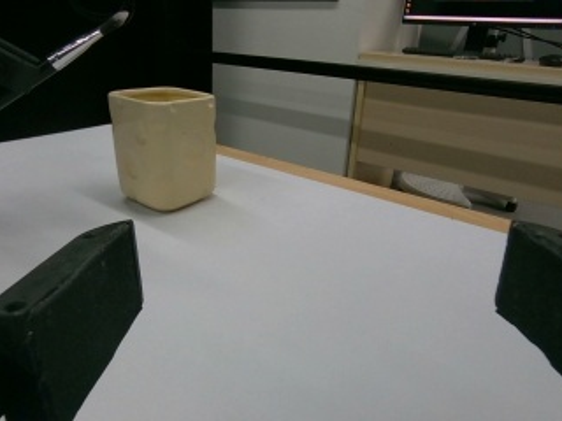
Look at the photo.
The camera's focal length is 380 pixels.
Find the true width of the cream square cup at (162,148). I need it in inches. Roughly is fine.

4 in

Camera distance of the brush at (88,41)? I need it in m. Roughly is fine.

0.29 m

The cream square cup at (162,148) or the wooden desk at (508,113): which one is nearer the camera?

the cream square cup

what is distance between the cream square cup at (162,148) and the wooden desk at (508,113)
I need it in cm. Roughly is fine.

127 cm

